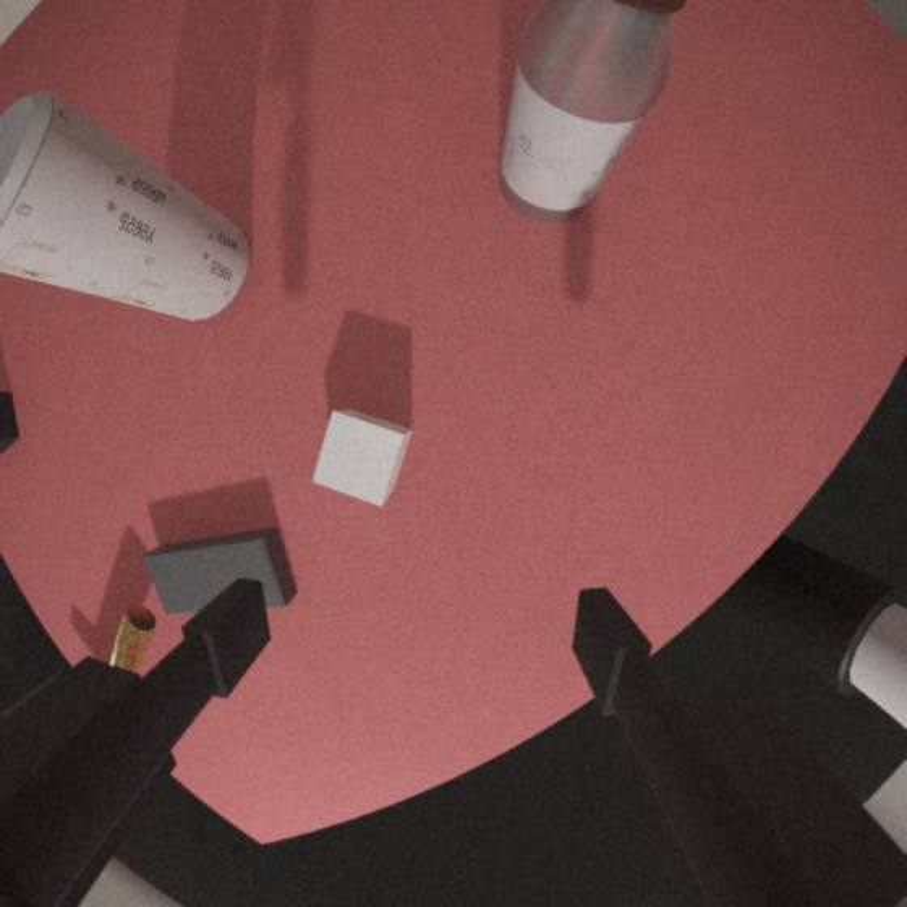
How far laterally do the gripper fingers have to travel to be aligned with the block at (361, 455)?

Left by 2.4 centimeters

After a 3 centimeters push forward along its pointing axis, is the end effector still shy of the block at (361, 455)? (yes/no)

Yes

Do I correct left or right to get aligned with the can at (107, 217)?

Left

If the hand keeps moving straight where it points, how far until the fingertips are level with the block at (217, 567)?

About 5.7 centimeters

